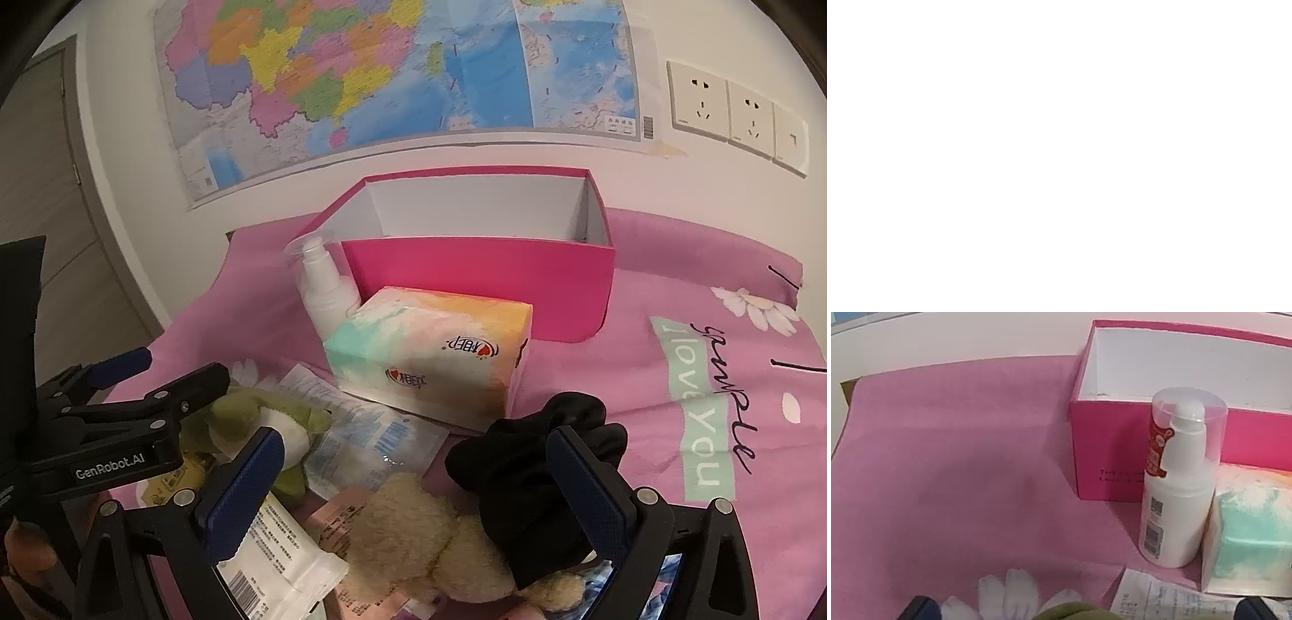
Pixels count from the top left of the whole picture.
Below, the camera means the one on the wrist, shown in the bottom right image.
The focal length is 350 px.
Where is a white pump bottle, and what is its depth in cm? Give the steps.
Pixel: (1176, 497)
Endpoints: (1144, 474), (1215, 481)
Size in the image = √((1215 − 1144)² + (481 − 474)²) = 71 px
Physical size ≈ 4.2 cm
Distance = focal length × physical size / size in the image = 350 × 4.2 / 71 = 20.7 cm
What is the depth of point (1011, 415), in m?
0.411
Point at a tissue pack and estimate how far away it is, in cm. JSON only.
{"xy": [1287, 538], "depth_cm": 17.7}
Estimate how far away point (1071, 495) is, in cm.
29.6
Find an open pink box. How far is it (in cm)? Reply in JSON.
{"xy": [1275, 440], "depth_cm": 22.2}
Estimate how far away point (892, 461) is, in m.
0.350
